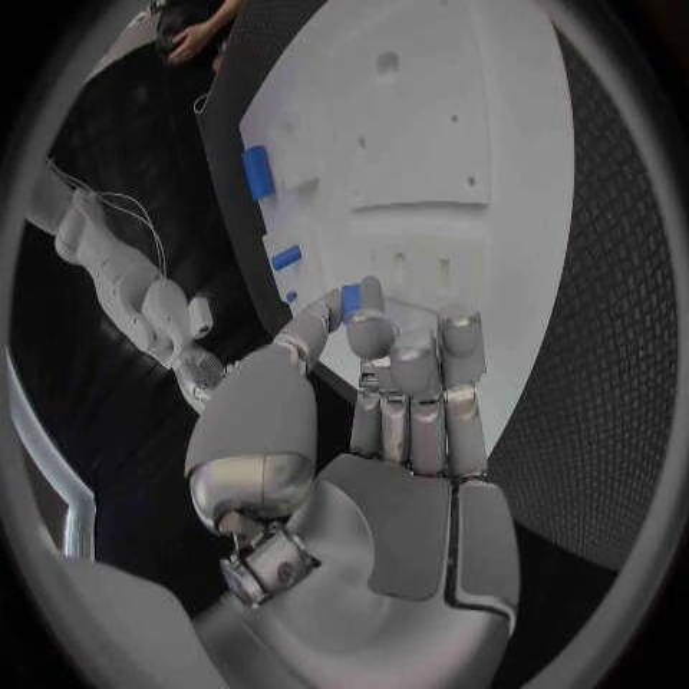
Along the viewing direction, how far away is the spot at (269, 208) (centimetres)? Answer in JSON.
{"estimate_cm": 26.7}
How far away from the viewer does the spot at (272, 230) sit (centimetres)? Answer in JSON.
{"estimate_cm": 29.3}
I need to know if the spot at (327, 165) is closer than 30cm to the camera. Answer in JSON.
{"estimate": true}
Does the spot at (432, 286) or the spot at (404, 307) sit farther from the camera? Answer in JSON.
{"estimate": "spot at (404, 307)"}
